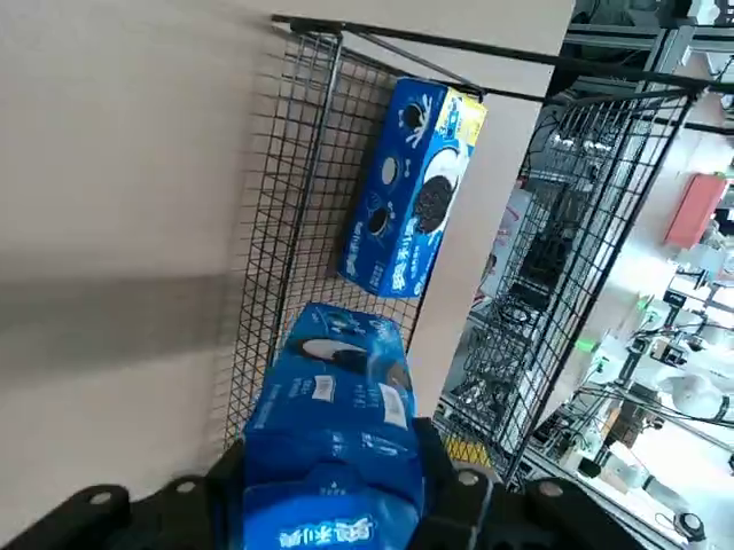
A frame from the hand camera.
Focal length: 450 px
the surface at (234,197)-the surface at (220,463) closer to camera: surface at (220,463)
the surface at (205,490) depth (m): 0.10
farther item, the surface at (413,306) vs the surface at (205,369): surface at (413,306)
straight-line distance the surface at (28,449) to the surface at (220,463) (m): 0.23
